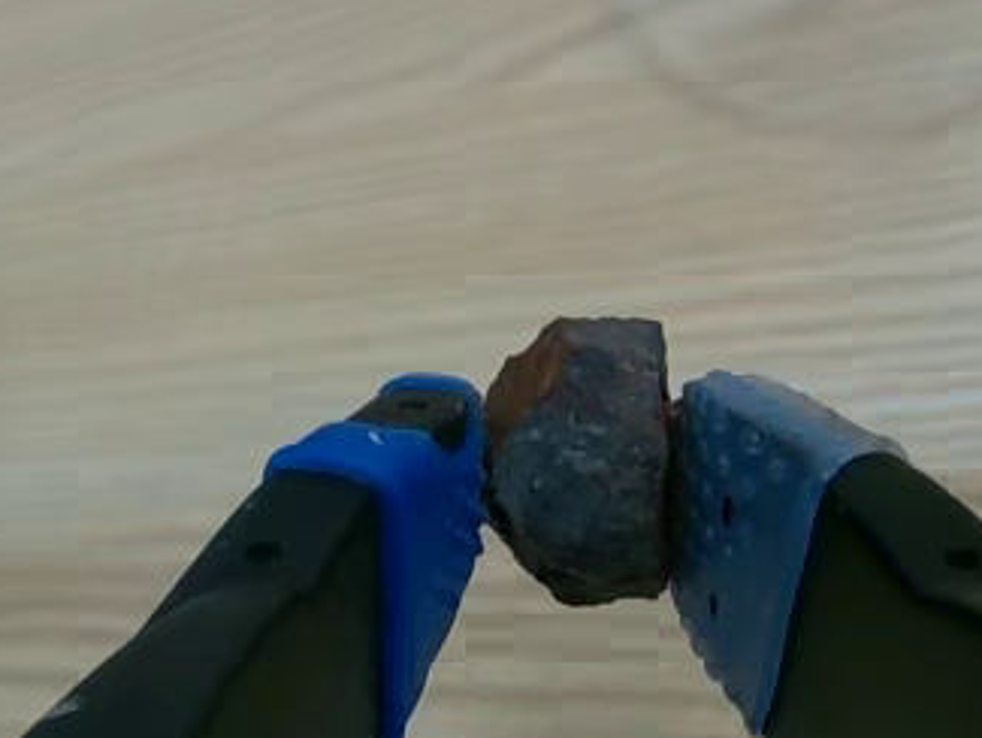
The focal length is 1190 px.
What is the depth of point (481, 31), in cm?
22.0
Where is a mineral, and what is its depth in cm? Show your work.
Position in the image: (578, 455)
Opposite edges: (577, 319), (577, 606)
Apparent span = 606 - 319 = 287 px
True span ≈ 3.4 cm
Depth = focal length × true span / apparent span = 1190 × 3.4 / 287 = 14.1 cm
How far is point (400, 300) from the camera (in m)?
0.216
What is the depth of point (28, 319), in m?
0.253
